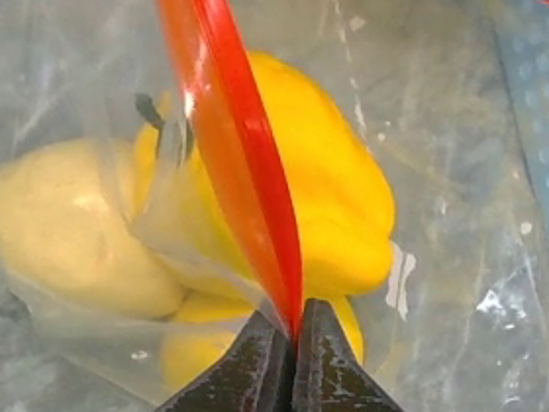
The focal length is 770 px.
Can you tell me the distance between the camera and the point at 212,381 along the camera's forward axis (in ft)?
0.352

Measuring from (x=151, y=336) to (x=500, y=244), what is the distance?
0.193 meters

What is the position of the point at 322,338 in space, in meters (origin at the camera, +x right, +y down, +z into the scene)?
(0.008, 0.021, 0.121)

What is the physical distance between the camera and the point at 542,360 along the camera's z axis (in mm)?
400

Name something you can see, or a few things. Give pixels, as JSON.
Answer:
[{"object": "red zipper", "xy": [222, 79]}]

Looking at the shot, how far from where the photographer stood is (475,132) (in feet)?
1.331

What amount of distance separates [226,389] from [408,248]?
0.291 metres

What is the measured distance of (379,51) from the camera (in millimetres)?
395

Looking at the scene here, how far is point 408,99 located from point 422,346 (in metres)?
0.127

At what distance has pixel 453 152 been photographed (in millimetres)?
400

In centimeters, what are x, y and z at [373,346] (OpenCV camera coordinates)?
(4.9, 6.8, 37.0)

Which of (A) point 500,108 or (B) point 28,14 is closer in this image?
(B) point 28,14

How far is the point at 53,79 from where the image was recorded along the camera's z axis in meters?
0.345

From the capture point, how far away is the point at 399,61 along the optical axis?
39.8cm

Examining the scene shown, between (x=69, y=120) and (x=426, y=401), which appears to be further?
(x=426, y=401)

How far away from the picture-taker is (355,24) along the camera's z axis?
15.47 inches

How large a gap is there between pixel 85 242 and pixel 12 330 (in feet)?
0.247
